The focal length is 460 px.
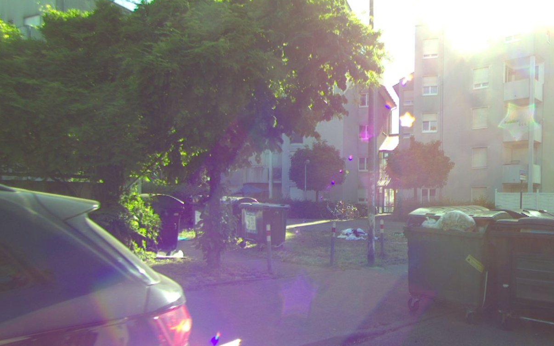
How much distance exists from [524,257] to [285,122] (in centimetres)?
545

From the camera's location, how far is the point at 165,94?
7335mm

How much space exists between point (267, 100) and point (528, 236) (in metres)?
4.49

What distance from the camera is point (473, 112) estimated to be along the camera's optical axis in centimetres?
3184

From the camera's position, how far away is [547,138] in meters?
30.2

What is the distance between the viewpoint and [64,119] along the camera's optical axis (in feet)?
24.1

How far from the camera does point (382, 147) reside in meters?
40.3

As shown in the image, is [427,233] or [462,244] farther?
[427,233]

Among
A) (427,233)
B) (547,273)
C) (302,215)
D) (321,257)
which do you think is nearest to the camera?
(547,273)

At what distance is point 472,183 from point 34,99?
3004 cm

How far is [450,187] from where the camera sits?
32807 mm

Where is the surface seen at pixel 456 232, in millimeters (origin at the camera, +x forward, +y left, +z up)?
(5751, -2338, -743)

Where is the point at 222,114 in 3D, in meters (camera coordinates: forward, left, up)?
(7.48, 0.86, 0.90)

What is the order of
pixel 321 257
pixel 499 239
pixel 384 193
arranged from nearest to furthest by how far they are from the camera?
pixel 499 239
pixel 321 257
pixel 384 193

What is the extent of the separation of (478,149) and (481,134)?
1.04m

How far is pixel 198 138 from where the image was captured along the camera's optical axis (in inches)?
298

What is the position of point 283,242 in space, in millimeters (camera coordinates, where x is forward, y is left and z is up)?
(14436, -237, -2112)

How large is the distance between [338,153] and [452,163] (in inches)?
298

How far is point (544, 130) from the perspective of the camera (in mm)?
29936

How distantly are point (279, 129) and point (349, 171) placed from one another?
27571 millimetres

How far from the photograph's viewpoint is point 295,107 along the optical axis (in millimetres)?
9179
